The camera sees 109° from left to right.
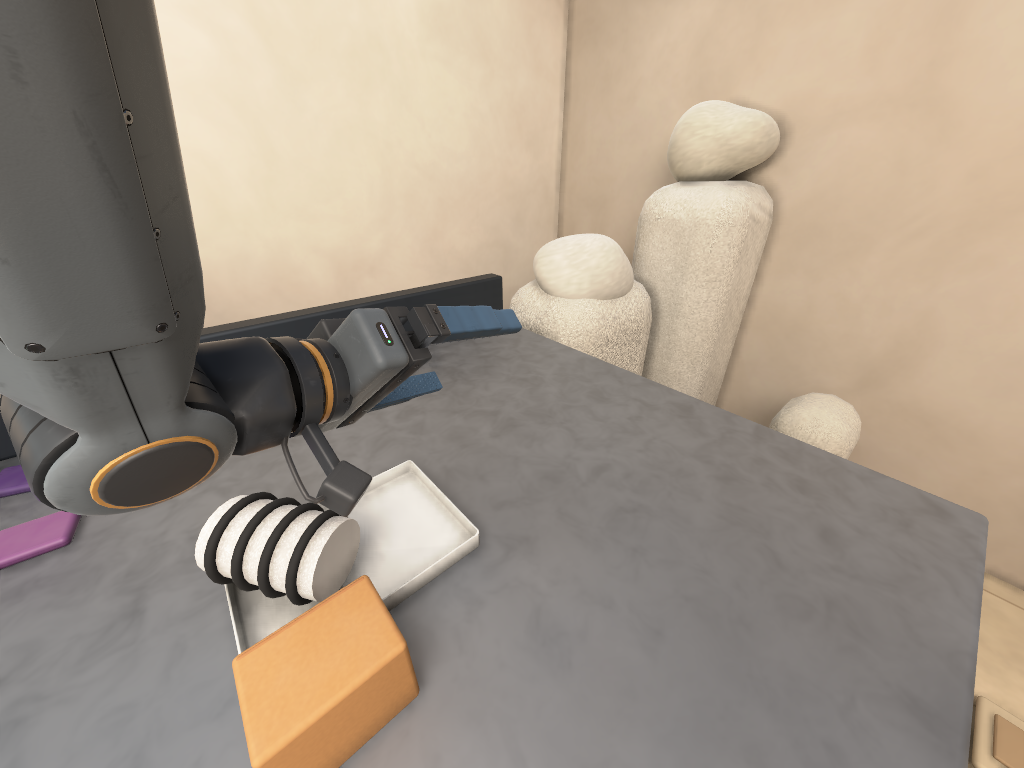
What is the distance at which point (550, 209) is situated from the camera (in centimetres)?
225.7

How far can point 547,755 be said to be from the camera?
0.358 m

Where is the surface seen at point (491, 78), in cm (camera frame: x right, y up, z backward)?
(-9.7, 143.8, -173.5)

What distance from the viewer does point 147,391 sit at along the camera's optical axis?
152 mm

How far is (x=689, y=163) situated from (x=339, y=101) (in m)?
1.351

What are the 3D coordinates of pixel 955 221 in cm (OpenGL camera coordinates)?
(137.5, 50.4, -114.3)

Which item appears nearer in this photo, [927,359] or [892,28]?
[892,28]

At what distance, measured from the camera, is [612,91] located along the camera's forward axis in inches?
71.47

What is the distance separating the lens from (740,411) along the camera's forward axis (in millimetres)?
1836

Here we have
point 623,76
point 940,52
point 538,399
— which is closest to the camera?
point 538,399

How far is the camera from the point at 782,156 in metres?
1.406

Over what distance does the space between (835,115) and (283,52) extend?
190.0 centimetres

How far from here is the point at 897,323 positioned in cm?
131.2

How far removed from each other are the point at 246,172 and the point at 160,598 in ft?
4.586

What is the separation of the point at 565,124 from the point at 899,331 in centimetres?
183.4

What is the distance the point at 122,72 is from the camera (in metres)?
0.099

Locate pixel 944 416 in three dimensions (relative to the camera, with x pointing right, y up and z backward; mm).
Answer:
(1522, -114, -1296)

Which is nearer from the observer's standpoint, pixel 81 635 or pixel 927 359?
pixel 81 635

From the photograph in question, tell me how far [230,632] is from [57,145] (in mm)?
569

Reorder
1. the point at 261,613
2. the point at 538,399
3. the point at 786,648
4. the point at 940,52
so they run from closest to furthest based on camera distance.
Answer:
the point at 786,648 < the point at 261,613 < the point at 538,399 < the point at 940,52

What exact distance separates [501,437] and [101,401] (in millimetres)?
677

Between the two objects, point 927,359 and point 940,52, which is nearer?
point 940,52

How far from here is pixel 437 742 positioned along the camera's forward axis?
1.204 ft
